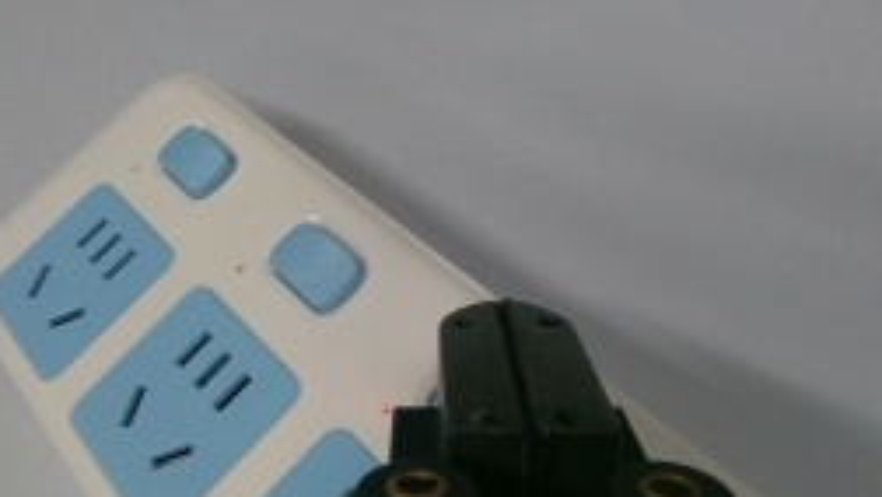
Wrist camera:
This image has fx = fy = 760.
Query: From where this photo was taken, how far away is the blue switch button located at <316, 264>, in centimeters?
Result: 13.2 centimeters
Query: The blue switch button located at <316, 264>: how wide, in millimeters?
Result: 11 millimeters
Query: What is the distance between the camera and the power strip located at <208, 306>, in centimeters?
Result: 13.7 centimeters
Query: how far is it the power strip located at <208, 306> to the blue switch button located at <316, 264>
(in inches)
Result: 0.9 inches
